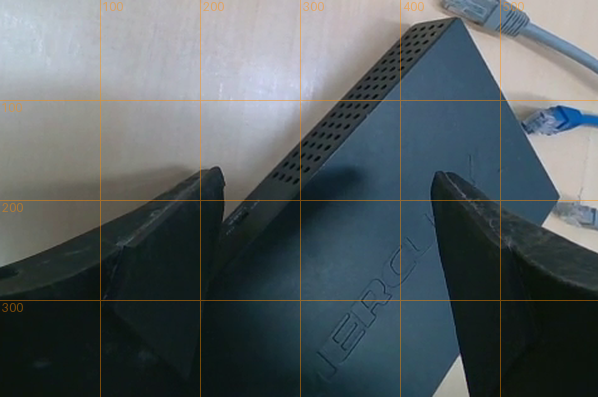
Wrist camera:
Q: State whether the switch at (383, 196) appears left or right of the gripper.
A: right
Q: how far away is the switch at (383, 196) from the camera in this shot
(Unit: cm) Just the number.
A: 16.4
